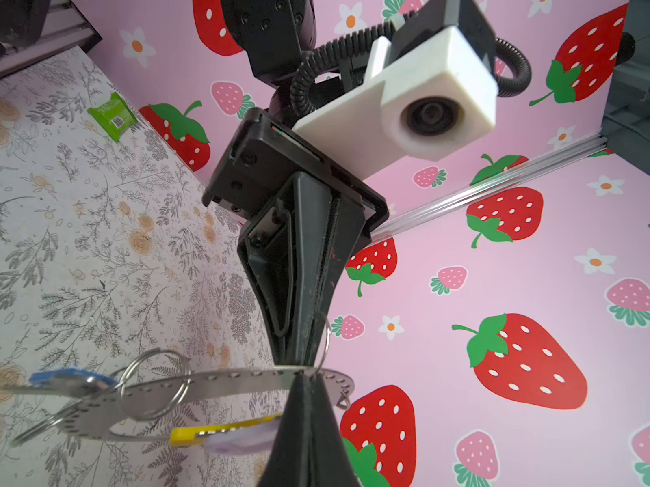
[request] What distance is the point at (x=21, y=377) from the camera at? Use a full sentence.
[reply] The camera's distance to the point at (x=21, y=377) comes out to 24.4 cm.
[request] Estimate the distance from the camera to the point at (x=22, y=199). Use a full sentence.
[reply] The point at (x=22, y=199) is at a depth of 29.1 cm.
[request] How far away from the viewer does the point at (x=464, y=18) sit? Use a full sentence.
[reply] The camera is separated from the point at (x=464, y=18) by 9.1 cm.
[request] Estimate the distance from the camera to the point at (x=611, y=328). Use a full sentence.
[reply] The range from the camera to the point at (x=611, y=328) is 55.7 cm.
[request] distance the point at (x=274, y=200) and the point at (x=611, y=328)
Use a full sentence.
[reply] The point at (x=611, y=328) lies at a distance from the point at (x=274, y=200) of about 72.5 cm.
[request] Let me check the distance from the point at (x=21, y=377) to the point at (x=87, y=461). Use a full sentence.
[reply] Taking depth into account, the point at (x=21, y=377) and the point at (x=87, y=461) are 10.4 cm apart.
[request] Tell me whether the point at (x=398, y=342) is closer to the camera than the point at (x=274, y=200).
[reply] No
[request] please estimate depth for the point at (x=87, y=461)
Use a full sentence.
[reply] The range from the camera to the point at (x=87, y=461) is 27.0 cm.
